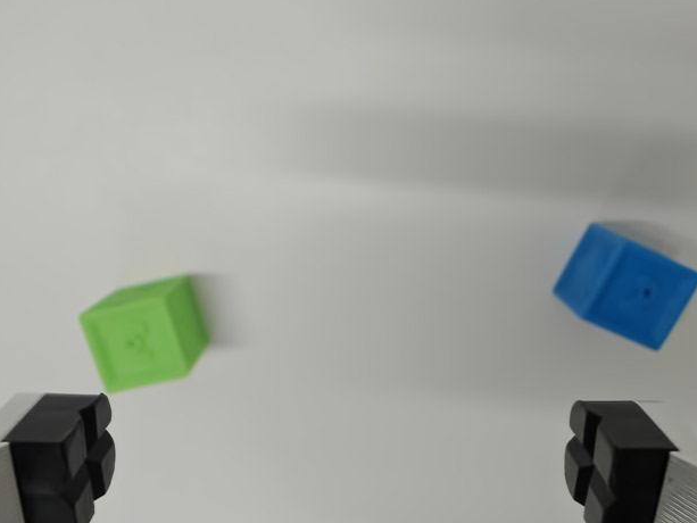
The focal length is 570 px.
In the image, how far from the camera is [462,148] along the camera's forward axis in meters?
0.379

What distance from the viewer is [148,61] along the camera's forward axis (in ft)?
1.226

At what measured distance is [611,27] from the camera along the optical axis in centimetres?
35.9

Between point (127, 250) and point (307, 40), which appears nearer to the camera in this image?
point (307, 40)

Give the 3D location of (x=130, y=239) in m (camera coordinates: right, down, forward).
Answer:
(-0.151, -0.015, 0.402)

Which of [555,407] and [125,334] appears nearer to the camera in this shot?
[125,334]

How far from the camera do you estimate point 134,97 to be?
0.379 m

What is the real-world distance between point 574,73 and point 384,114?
0.400ft

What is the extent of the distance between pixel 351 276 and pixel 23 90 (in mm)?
248

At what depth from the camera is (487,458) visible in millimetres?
431

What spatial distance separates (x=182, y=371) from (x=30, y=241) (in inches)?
5.82

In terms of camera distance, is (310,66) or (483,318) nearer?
(310,66)

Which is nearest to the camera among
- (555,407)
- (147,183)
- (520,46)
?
(520,46)

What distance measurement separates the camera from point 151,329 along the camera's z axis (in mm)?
363

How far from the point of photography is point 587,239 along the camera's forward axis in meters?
0.381

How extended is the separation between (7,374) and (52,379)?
0.111 feet

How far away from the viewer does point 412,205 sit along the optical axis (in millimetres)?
389

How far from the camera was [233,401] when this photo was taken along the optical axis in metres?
0.428

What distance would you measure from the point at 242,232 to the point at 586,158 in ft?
0.769

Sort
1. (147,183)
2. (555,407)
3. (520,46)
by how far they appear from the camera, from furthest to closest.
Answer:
1. (555,407)
2. (147,183)
3. (520,46)

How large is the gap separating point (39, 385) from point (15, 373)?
0.063ft

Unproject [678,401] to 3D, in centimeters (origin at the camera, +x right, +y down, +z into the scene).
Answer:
(23.6, 10.1, 41.5)

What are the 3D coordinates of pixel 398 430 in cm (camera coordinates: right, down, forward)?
(3.7, 12.5, 42.8)
